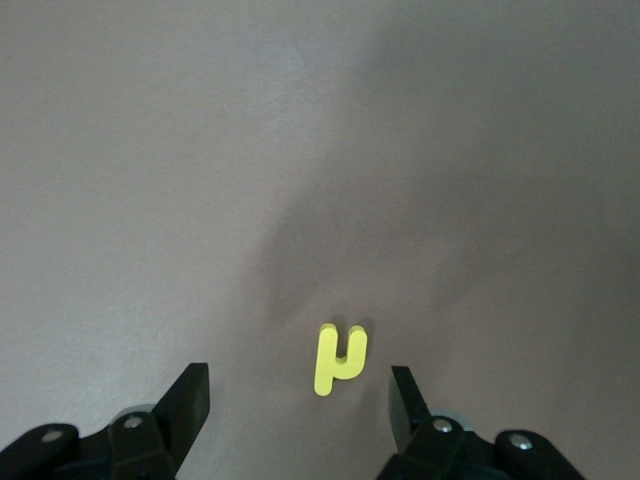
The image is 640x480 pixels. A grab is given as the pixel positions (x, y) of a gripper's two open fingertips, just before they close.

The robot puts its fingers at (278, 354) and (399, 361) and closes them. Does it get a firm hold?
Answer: Yes

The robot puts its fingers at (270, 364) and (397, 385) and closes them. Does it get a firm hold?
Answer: Yes

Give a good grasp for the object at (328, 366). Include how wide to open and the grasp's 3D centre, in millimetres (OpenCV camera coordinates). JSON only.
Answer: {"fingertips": [[293, 356], [385, 359]], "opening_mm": 45, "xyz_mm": [8, 56, 191]}

